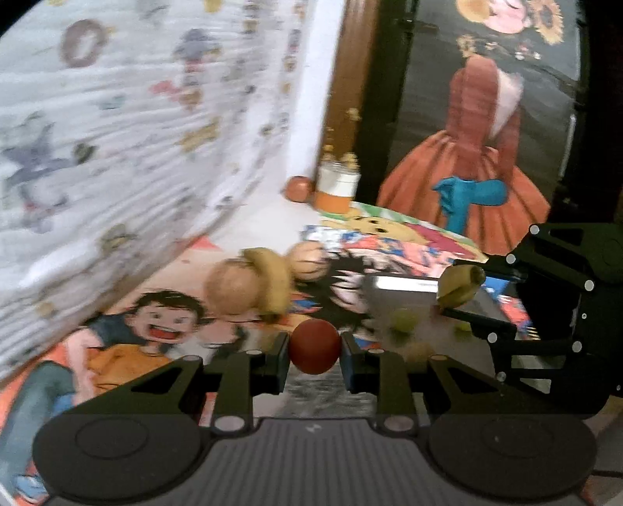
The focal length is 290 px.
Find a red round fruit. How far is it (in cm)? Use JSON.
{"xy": [314, 348], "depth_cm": 13.7}
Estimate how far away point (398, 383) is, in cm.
8.0
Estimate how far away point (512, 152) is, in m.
0.691
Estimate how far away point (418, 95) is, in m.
0.701
